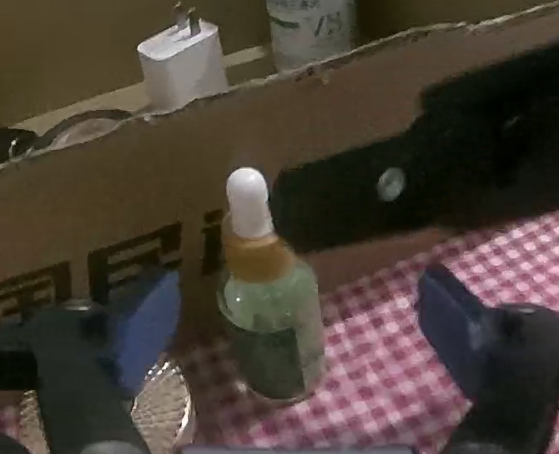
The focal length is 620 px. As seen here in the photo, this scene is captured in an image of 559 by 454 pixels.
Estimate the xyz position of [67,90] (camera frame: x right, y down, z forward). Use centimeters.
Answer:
(-13.8, -8.5, 38.1)

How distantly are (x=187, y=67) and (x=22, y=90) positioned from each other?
4.64 inches

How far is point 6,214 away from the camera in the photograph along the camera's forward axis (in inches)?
6.88

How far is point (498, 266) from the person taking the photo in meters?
0.265

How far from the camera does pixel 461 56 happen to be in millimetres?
201

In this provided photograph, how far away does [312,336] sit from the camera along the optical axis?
0.215 meters

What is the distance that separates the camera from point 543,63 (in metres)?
0.079

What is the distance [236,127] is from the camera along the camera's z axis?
0.185 meters

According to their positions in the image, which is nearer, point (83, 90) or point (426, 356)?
point (426, 356)

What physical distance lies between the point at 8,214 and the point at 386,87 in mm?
125

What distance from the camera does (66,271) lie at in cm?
19.9

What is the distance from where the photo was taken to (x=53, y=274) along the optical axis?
0.198m

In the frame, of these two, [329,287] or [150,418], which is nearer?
[150,418]

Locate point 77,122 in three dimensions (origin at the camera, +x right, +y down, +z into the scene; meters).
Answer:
(-0.123, -0.060, 0.361)

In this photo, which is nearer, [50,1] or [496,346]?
[496,346]

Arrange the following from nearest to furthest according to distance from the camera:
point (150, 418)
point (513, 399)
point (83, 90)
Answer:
point (513, 399) → point (150, 418) → point (83, 90)

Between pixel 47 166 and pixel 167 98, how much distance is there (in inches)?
7.24

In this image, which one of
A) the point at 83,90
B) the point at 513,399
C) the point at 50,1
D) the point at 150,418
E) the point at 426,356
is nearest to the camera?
the point at 513,399

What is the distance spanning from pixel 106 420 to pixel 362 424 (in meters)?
0.163

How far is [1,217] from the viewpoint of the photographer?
0.573ft

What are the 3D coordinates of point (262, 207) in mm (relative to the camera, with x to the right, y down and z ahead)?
(-5, -6, 177)

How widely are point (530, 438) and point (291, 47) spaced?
0.316m

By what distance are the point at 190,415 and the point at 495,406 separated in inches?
5.13
